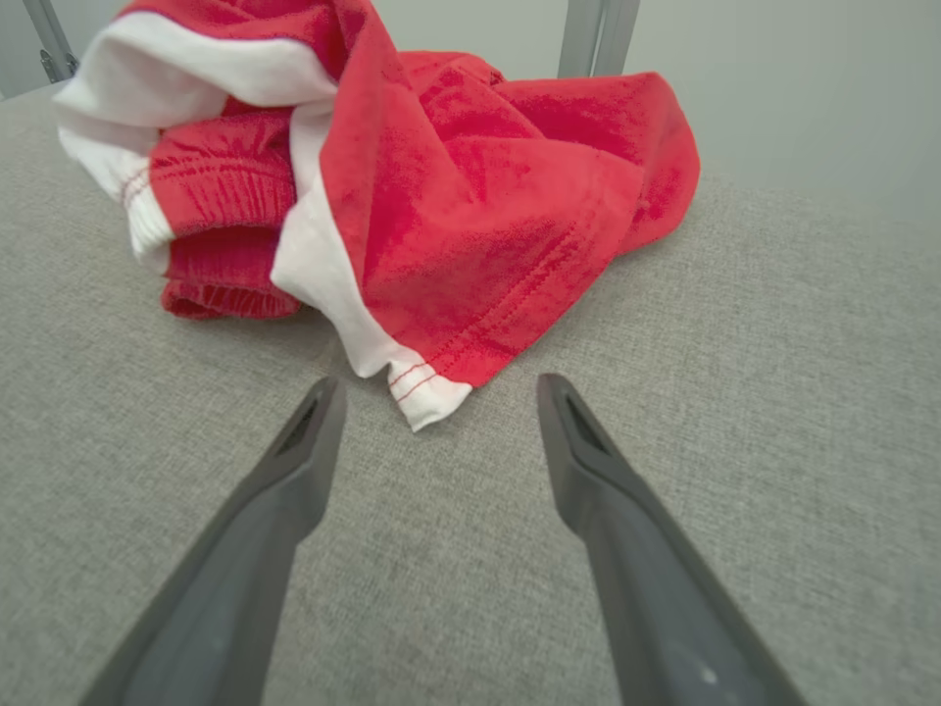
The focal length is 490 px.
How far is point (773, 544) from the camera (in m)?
0.120
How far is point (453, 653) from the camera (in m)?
0.108
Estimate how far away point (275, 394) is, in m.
0.155
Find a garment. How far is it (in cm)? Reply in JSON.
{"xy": [389, 187], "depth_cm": 13.3}
